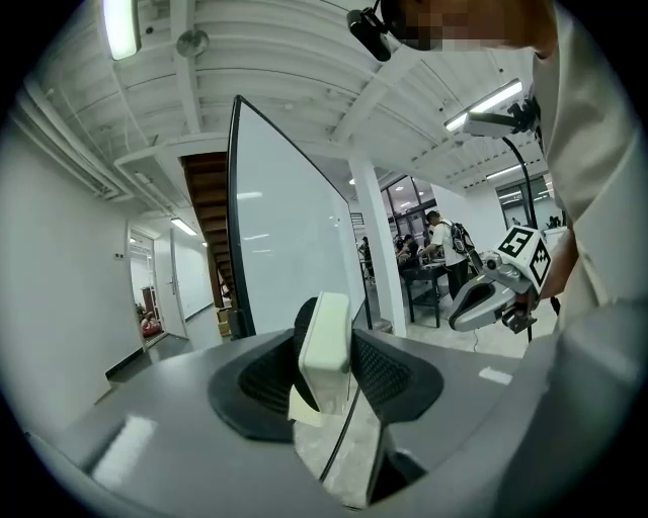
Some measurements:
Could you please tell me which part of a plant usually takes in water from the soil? The roots.
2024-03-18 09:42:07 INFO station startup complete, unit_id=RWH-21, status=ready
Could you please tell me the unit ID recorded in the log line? The unit ID is RWH-21.
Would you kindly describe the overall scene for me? This is a wide fisheye view of a bright indoor workspace with white walls and exposed ceiling beams. A gripper is in the foreground, and a person stands close by on the right. Further back, other people are gathered around tables.
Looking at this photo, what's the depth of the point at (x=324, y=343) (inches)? It's roughly 3.0 inches from the lens.
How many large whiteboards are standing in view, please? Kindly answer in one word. One
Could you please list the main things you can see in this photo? I can see a pale block between dark gripper pads, a large whiteboard, a handheld device with black-and-white markers, a white column, ceiling lights, a doorway and several people.
